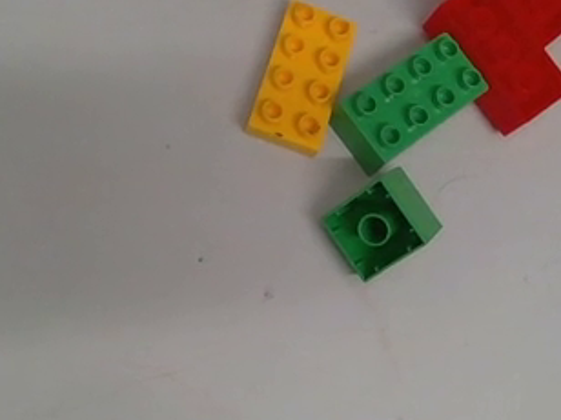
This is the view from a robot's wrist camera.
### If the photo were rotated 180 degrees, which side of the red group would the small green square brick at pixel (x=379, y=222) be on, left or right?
right

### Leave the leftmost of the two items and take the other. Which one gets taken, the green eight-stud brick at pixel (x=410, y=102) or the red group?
the red group

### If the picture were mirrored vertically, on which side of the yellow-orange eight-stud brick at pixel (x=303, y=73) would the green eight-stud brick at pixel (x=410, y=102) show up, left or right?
right

